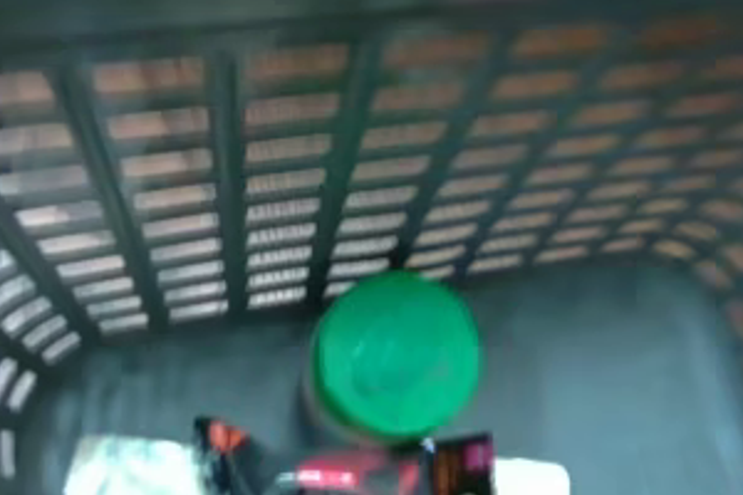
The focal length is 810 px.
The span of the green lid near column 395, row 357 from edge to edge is 0.066 m.
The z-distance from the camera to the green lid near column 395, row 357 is 0.316 m.
